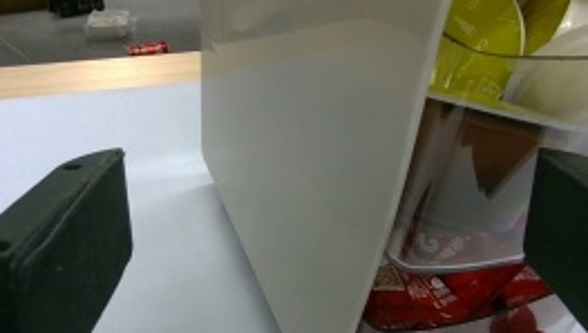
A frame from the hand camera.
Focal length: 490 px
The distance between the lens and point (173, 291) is nine inches.
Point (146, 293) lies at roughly nine inches from the camera.
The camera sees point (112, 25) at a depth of sixty-nine inches.
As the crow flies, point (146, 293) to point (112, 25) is sixty-eight inches.
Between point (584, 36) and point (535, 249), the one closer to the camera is point (535, 249).
